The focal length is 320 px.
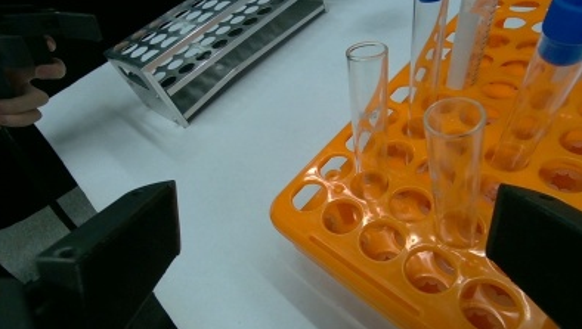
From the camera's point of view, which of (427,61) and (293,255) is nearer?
(427,61)

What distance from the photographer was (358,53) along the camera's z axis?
120 millimetres

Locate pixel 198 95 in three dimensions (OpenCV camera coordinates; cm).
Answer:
(-9.7, -7.3, 34.0)

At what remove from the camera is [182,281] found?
214 mm

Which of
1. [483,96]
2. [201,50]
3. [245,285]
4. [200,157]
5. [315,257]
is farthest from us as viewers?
[201,50]

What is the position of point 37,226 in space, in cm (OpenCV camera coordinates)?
(-116.9, 28.7, 149.4)

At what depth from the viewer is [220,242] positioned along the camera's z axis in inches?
8.88

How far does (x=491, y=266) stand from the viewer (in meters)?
0.117

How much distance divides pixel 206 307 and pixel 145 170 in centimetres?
16.6

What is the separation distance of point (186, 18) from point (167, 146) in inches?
5.43

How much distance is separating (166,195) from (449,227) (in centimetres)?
9.9

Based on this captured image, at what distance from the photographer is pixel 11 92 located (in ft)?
1.023

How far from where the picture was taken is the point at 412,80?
0.158m

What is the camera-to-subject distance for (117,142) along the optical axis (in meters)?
0.362

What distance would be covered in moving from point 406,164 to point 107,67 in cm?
54.6

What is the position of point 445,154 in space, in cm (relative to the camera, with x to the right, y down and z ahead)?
(4.2, -0.3, 8.7)

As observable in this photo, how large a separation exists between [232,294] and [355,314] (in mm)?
76

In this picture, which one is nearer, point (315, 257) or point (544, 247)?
point (544, 247)

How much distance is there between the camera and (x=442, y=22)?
0.456 ft

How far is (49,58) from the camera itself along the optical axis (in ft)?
1.076

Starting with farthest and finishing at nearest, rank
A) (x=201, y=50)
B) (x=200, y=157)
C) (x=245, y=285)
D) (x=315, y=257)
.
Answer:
1. (x=201, y=50)
2. (x=200, y=157)
3. (x=245, y=285)
4. (x=315, y=257)

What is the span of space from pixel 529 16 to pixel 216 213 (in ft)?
0.837

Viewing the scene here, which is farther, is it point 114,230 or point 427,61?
point 427,61
